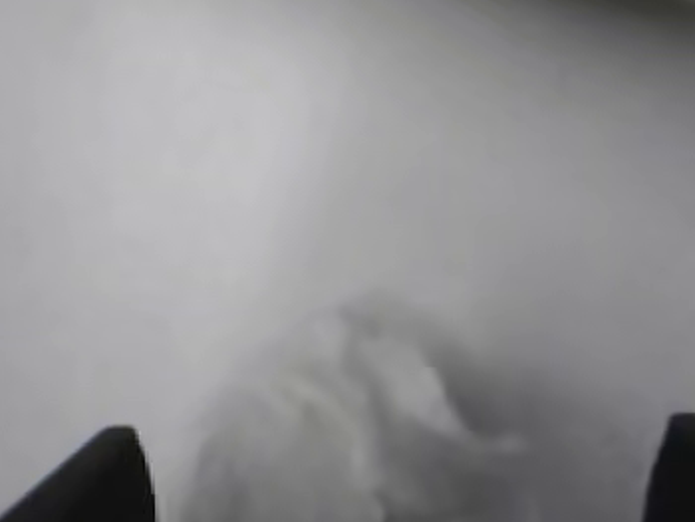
<question>Depth to the wad at pixel (364, 465), please. In mm, please. Just the number.</question>
<answer>169</answer>
<question>Depth of the spot at pixel (630, 82) from the viewer? In mm, please. Just the number.</question>
<answer>167</answer>
<question>Roughly how far is the spot at pixel (191, 298) from the wad at pixel (364, 465) in the actual scene? In mm, please. Just the number.</question>
<answer>42</answer>
<question>i need the depth for the spot at pixel (191, 298)
In mm, please. Just the number.</question>
<answer>170</answer>
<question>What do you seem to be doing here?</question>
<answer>I seem to be lining up my open gripper to pick up a crumpled white wad.</answer>
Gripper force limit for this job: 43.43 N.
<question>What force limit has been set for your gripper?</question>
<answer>The gripper force limit is set to 43.43 N.</answer>
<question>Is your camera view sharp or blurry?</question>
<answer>The view is blurry, with soft edges and little fine detail.</answer>
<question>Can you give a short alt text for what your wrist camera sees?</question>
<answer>A blurry crumpled white wad on a pale surface, with dark gripper tips at the lower corners.</answer>
